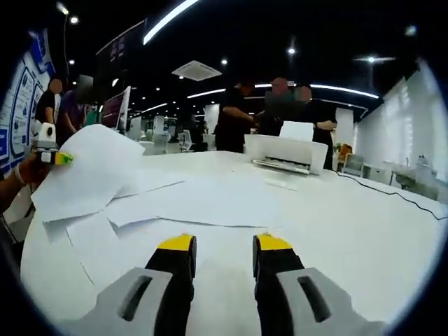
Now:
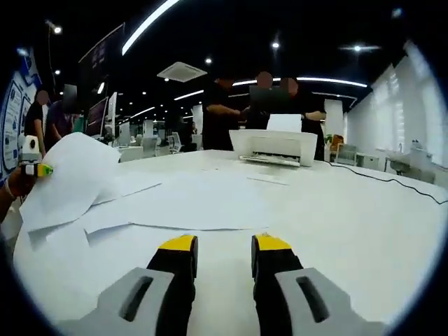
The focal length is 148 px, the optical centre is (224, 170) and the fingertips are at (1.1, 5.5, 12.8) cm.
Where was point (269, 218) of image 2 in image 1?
[281, 220]
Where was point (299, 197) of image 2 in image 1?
[308, 203]
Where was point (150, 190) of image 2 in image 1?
[172, 186]
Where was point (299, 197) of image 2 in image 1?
[308, 202]
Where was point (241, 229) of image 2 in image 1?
[258, 227]
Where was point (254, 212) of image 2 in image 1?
[268, 213]
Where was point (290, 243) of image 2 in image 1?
[291, 244]
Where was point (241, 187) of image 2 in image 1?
[256, 190]
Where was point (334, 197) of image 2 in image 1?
[339, 205]
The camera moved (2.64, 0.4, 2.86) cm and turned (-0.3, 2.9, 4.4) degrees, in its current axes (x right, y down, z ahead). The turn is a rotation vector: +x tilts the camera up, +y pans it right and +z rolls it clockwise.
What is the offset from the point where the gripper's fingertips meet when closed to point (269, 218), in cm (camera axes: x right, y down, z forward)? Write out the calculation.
In image 1: (281, 220)
Lens distortion: small
Without the rotation = (281, 220) rotated by (0.3, -2.9, -4.4) degrees = (276, 214)
Parallax in x = 276 - 269 = 7 px, too small to triangulate
Estimated depth ≈ 19.4 cm
Right of the camera ≈ 6.4 cm
Down from the camera ≈ 6.8 cm
From the fingertips = (right, down, depth) - fingertips = (6.4, 6.8, 19.4) - (1.1, 5.5, 12.8) = (5.3, 1.3, 6.6) cm
If I closed now, would that point be between the fingertips? no
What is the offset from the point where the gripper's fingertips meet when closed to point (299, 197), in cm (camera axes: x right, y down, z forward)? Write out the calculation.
In image 1: (308, 203)
Lens distortion: too large to triangulate
Estimated depth ≈ 25.9 cm
Right of the camera ≈ 14.7 cm
Down from the camera ≈ 5.4 cm
From the fingertips = (right, down, depth) - fingertips = (14.7, 5.4, 25.9) - (1.1, 5.5, 12.8) = (13.6, -0.1, 13.1) cm
If I closed now, would that point be between the fingertips? no
